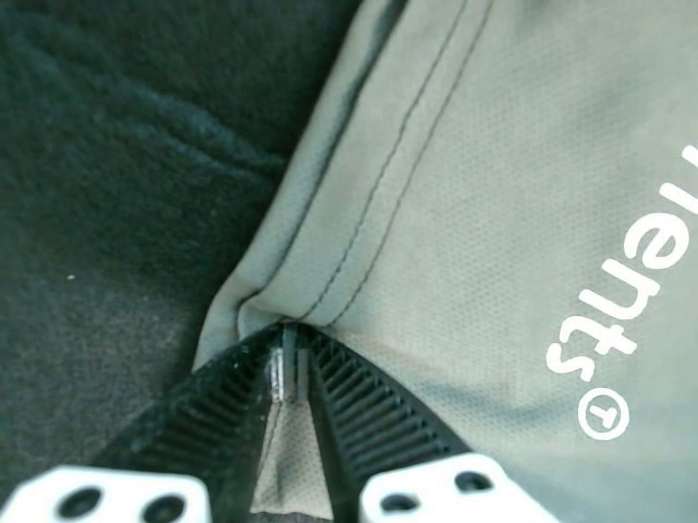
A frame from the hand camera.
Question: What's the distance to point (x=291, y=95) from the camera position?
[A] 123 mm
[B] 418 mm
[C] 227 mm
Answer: [A] 123 mm

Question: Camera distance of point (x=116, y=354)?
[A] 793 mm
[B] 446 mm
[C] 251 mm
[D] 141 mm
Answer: [D] 141 mm

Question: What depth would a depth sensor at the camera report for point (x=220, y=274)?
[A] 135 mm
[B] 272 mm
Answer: [A] 135 mm

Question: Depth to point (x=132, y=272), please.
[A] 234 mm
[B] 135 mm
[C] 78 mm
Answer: [B] 135 mm

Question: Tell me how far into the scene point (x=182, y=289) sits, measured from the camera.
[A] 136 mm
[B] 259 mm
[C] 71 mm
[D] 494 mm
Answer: [A] 136 mm

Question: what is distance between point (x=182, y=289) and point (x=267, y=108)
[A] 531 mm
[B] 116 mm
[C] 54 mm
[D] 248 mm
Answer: [C] 54 mm

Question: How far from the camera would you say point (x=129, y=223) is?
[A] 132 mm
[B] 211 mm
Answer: [A] 132 mm

